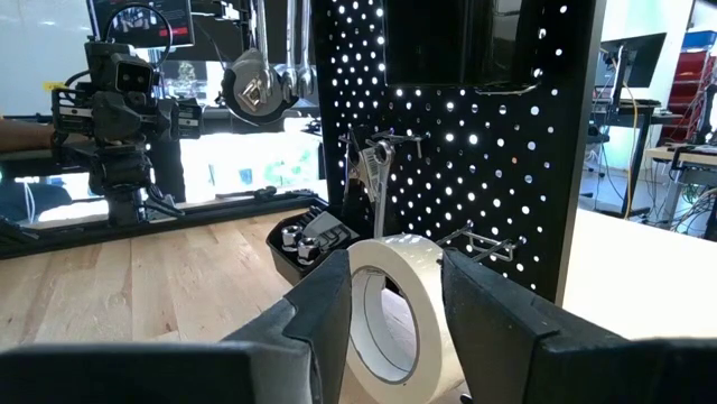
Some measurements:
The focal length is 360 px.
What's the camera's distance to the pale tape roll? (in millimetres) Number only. 244
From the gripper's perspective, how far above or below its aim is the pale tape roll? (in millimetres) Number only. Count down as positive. +142
